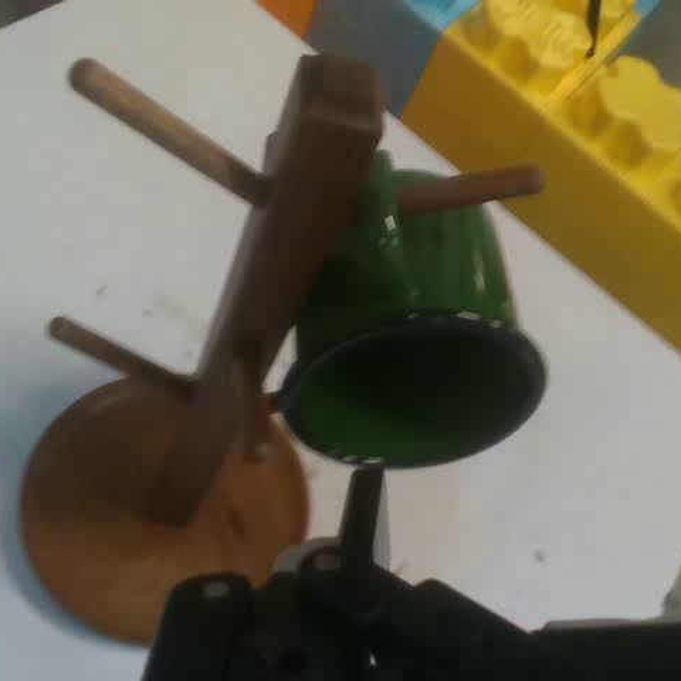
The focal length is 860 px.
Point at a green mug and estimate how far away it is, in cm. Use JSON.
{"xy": [388, 393], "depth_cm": 31.9}
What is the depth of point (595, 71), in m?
1.01
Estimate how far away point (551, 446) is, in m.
0.59
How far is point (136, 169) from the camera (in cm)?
56.8
